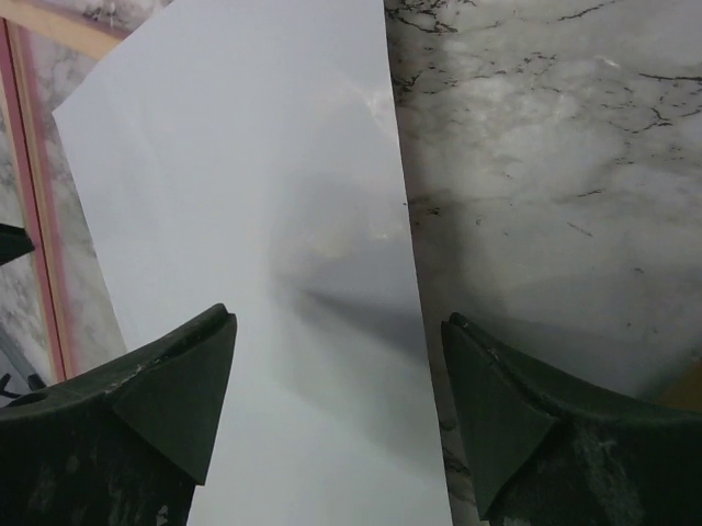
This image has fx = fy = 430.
The depth of point (420, 167) is 5.7 inches.
Weighing point (361, 81) against point (247, 203) for camera distance, the nearer is point (361, 81).
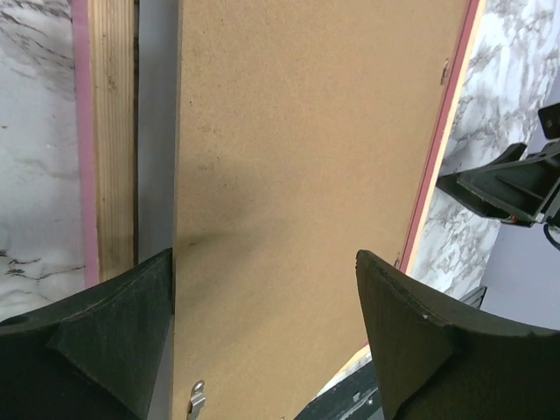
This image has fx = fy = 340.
The depth of point (386, 374) is 4.2 inches.
Weighing point (493, 72) against point (157, 332) for camera distance, the nearer is point (157, 332).
